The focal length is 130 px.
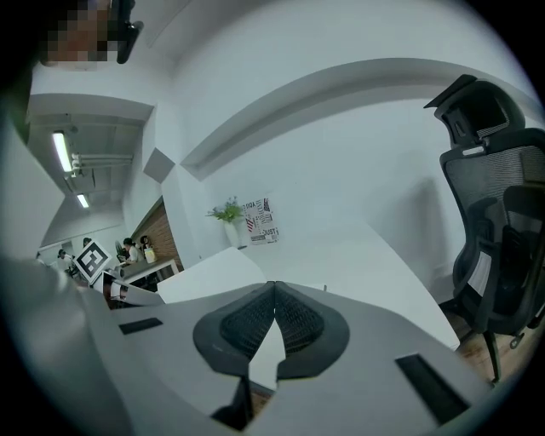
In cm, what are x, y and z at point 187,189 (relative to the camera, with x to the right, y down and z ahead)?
(-67.5, -22.5, 87.1)

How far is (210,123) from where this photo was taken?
0.638m

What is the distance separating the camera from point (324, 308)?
6.4cm

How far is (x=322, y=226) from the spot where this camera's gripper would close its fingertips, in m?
0.600

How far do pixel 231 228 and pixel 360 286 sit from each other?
73.8 centimetres

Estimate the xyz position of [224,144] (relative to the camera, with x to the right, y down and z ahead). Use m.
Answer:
(-0.363, -0.532, 0.811)

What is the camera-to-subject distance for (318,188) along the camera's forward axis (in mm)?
628

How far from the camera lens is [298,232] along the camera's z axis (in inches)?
27.76

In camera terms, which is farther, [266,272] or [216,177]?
[216,177]

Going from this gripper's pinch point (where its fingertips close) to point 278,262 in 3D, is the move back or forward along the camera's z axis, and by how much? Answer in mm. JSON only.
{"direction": "forward", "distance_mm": 340}

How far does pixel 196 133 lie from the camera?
0.700 m

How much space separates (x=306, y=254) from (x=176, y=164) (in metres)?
1.096

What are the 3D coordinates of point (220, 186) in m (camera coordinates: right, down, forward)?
(-0.395, -0.231, 0.884)

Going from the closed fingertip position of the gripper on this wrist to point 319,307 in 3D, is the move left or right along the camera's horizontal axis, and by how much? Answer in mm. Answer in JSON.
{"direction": "right", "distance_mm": 33}

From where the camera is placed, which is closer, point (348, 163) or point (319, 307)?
point (319, 307)

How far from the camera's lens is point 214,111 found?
2.015ft

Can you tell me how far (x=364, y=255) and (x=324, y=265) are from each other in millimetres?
118

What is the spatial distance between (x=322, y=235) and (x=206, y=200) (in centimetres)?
90.2

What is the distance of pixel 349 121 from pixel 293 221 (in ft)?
2.004

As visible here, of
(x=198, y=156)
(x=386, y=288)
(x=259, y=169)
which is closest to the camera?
(x=386, y=288)

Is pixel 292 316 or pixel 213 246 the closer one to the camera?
pixel 292 316

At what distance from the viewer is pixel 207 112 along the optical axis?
2.087 ft

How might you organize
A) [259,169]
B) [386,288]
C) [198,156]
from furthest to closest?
[198,156]
[259,169]
[386,288]

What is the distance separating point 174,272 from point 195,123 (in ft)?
4.848

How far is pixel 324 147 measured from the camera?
577 mm

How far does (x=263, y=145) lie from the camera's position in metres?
0.701

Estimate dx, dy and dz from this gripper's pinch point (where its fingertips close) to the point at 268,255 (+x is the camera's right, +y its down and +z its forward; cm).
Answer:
(-2.1, 10.8, 43.3)
